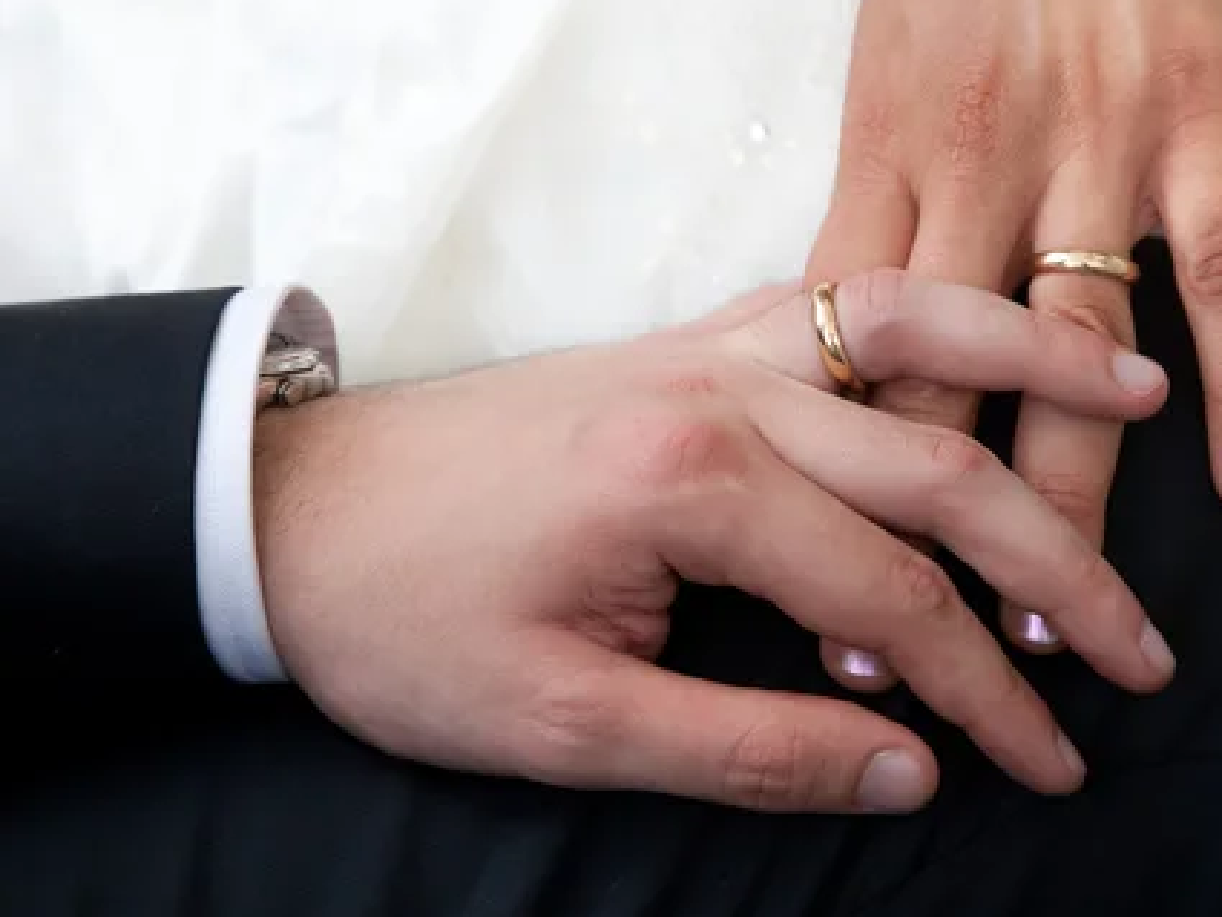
How far away does the white shirt cuff sit from the point where this was shot, in millimeters? Just the number.
Answer:
440
